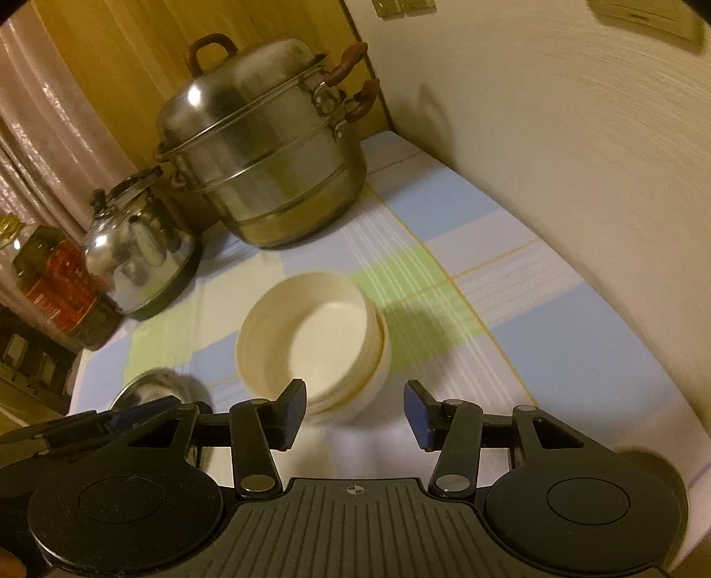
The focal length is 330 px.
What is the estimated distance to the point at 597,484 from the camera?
0.05 m

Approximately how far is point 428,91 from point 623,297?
0.38 metres

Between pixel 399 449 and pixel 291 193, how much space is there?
33.8 centimetres

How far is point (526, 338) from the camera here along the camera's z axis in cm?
27.3

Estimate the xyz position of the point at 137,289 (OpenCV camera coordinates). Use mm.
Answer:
(-387, -34, 517)

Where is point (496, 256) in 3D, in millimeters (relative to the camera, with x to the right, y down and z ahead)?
(162, -57, 341)

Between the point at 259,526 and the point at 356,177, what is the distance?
48.3 cm

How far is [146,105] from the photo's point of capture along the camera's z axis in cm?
46.0

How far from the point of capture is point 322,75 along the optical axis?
1.143 feet

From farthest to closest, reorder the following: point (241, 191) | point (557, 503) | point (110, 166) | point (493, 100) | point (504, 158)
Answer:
point (110, 166) > point (241, 191) > point (504, 158) > point (493, 100) > point (557, 503)

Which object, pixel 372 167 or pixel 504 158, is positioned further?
pixel 372 167

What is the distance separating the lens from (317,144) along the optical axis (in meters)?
0.40

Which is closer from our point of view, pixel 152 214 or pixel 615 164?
pixel 615 164

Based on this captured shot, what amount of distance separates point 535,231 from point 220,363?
42.7 cm

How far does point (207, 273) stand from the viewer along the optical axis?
557 mm

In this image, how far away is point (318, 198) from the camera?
440 mm

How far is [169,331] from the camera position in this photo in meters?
0.50

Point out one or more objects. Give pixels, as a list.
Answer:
- oil bottle (57,289)
